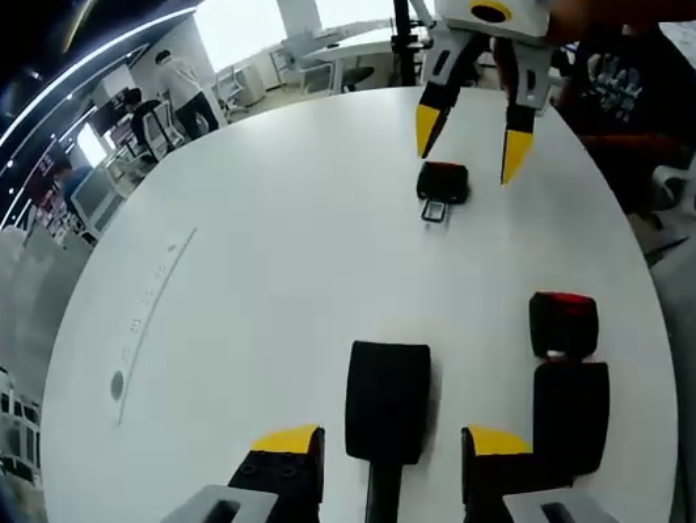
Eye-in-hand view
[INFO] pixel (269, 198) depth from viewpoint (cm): 35
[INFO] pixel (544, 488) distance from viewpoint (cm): 4
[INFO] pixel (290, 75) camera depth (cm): 333
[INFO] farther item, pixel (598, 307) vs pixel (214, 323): pixel (214, 323)
